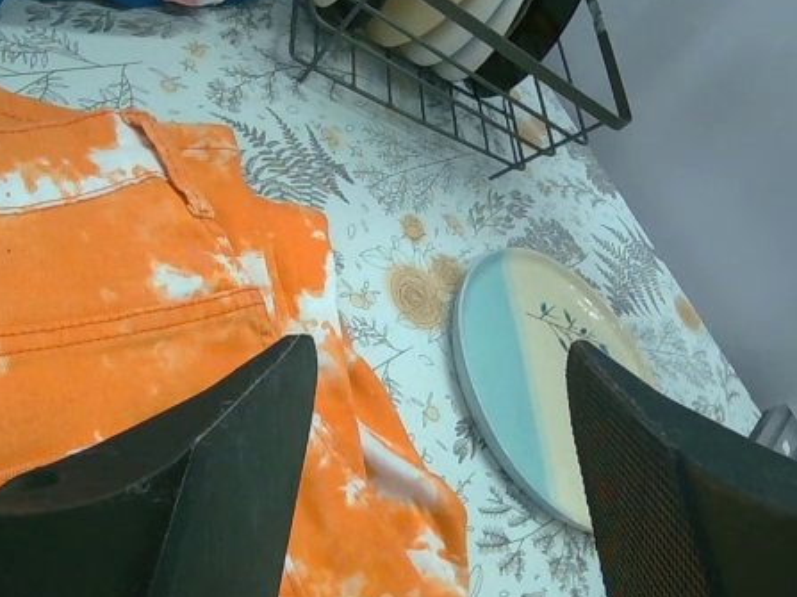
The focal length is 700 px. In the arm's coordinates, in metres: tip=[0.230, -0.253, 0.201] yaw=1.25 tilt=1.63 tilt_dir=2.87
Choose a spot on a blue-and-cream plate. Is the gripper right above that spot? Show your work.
Blue-and-cream plate: pixel (521, 309)
Where the gripper would land: (112, 584)
Offset right in the image ≈ 0.205 m
Offset up in the image ≈ 0.232 m
Image right, in the arm's axes = (cos(yaw), sin(yaw)) = (cos(1.25), sin(1.25)) = (0.315, 0.949)
Image up, in the arm's axes = (-sin(yaw), cos(yaw)) = (-0.949, 0.315)
Move = offset right × image right + offset up × image up = 0.205 × (0.315, 0.949) + 0.232 × (-0.949, 0.315) = (-0.156, 0.268) m
Target = tip + move = (0.230, -0.253) + (-0.156, 0.268) = (0.074, 0.015) m
Distance to move = √((-0.156)² + 0.268²) = 0.310 m
Lined up (within 0.02 m)? 0.310 ≥ 0.02, so no
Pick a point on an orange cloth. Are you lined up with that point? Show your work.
Orange cloth: pixel (90, 264)
Where the gripper would land: (112, 584)
Offset right in the image ≈ -0.057 m
Offset up in the image ≈ 0.093 m
Image right, in the arm's axes = (cos(yaw), sin(yaw)) = (cos(1.25), sin(1.25)) = (0.315, 0.949)
Image up, in the arm's axes = (-sin(yaw), cos(yaw)) = (-0.949, 0.315)
Move = offset right × image right + offset up × image up = -0.057 × (0.315, 0.949) + 0.093 × (-0.949, 0.315) = (-0.106, -0.025) m
Target = tip + move = (0.230, -0.253) + (-0.106, -0.025) = (0.124, -0.278) m
Distance to move = √((-0.106)² + (-0.025)²) = 0.109 m
Lined up (within 0.02 m)? 0.109 ≥ 0.02, so no
